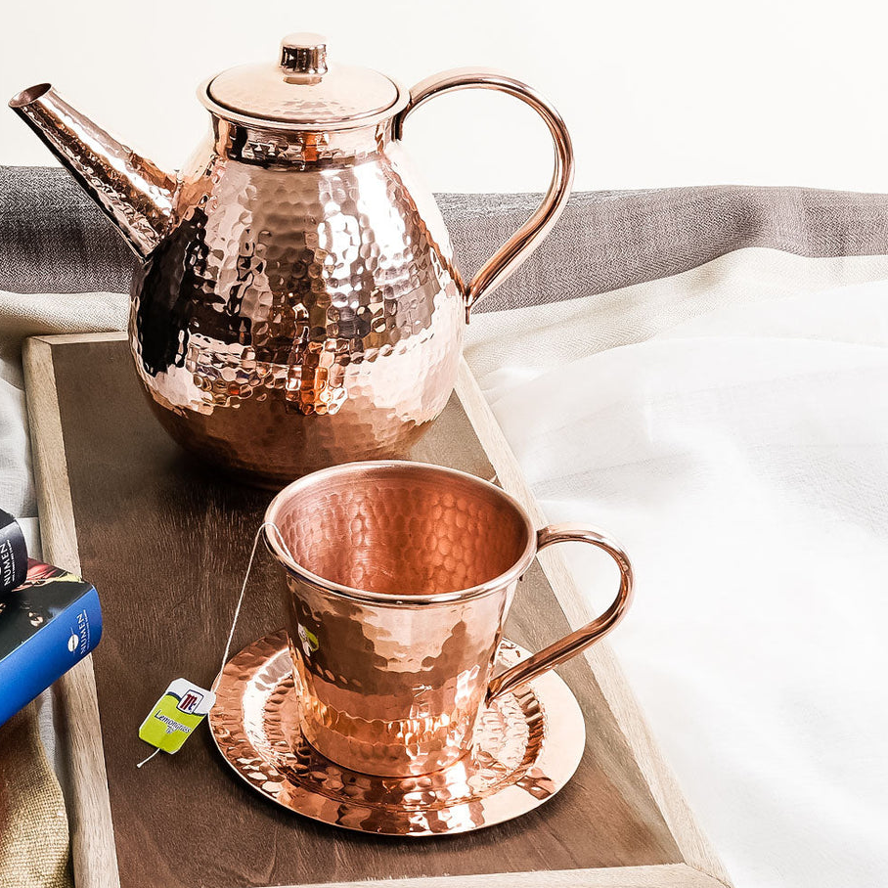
How much jaw opening does the copper mug @ column 410, row 606 require? Answer: Approximately 0.113 meters
Tell me how far into the scene the tea bag paper tag @ column 176, row 715 sits, measured from the camera. Answer: Approximately 0.737 meters
How far into the scene is the copper saucer @ column 397, row 804, counting from the camera? Answer: Approximately 0.701 meters
I need the length of the copper saucer @ column 397, row 804. Answer: Approximately 0.134 meters
real length of the teapot lid @ column 303, row 90? Answer: Approximately 0.086 meters
depth from camera for the tea bag string @ column 237, row 605 Answer: Approximately 0.811 meters
What distance is the copper mug @ column 410, row 606 from the camera at? Answer: Approximately 0.658 meters
